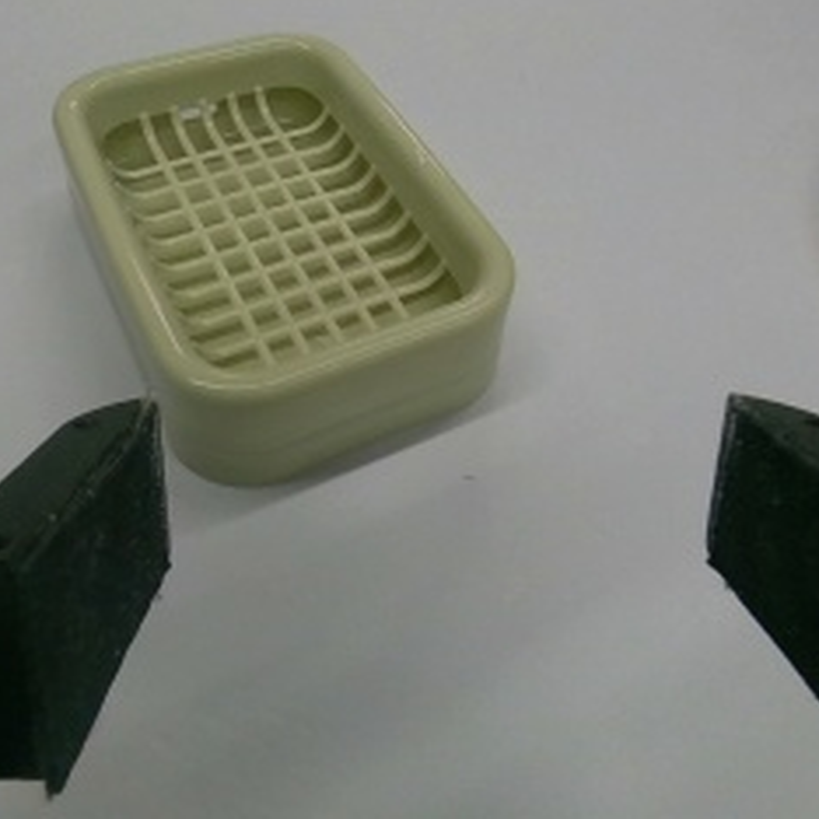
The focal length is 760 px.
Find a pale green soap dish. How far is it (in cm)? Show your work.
Position in the image: (313, 267)
Edges: (115, 305), (446, 172)
Apparent span = sqrt((446 - 115)^2 + (305 - 172)^2) = 357 px
Physical span: about 8.7 cm
Depth = focal length * physical span / apparent span = 760 * 8.7 / 357 = 18.5 cm
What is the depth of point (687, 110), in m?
0.267
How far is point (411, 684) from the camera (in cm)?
15.1
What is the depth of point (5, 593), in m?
0.064
